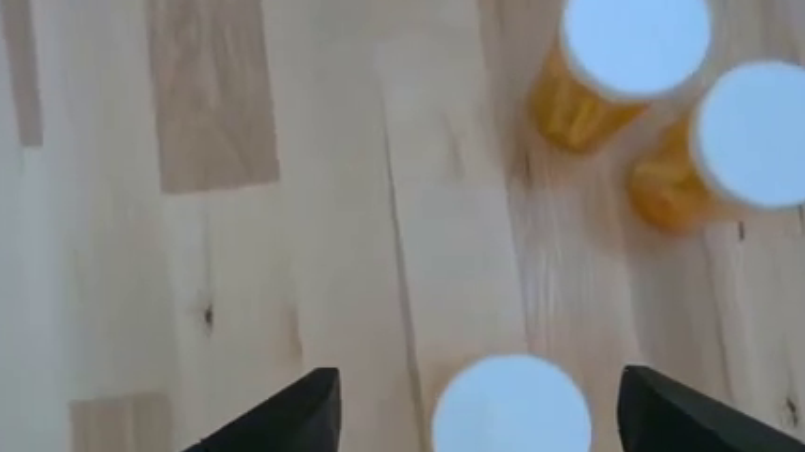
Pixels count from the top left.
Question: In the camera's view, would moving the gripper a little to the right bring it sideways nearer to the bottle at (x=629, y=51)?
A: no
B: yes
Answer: B

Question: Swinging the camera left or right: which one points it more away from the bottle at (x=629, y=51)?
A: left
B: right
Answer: A

